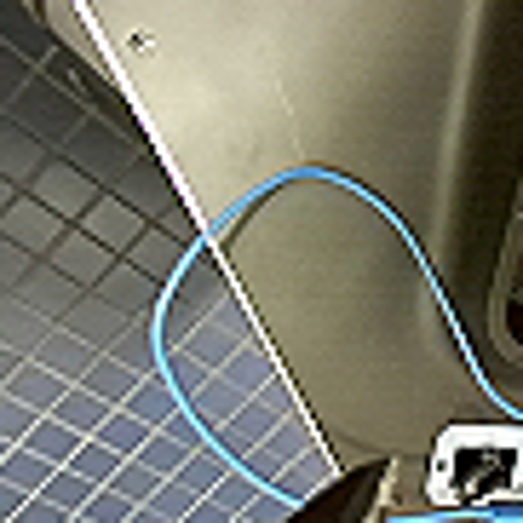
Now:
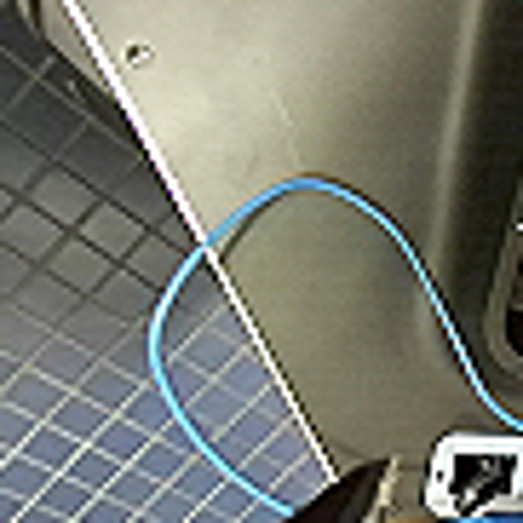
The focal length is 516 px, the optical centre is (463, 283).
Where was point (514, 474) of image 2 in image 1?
[514, 469]
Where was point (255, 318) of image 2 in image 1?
[255, 305]
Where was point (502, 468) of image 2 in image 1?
[503, 462]
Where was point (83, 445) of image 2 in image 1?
[84, 439]
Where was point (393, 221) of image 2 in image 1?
[394, 209]
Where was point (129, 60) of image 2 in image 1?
[131, 46]
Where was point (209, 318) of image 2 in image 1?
[210, 312]
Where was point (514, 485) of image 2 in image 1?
[514, 479]
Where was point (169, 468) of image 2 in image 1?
[170, 462]
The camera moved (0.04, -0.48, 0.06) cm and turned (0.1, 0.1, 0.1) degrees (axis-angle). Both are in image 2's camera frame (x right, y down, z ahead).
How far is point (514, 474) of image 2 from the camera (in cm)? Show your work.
Match in image 1: (514, 469)
Lens distortion: small
With the camera's turn undone = (514, 469) rotated by (-0.1, -0.1, -0.1) degrees = (513, 470)
Disparity in y = 470 - 474 = -4 px, too small to triangulate
Depth ~ 32.3 cm
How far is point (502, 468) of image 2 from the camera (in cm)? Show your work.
Match in image 1: (503, 462)
Lens distortion: small
With the camera's turn undone = (503, 462) rotated by (-0.1, -0.1, -0.1) degrees = (502, 463)
Disparity in y = 463 - 468 = -5 px, too small to triangulate
Depth ~ 31.9 cm
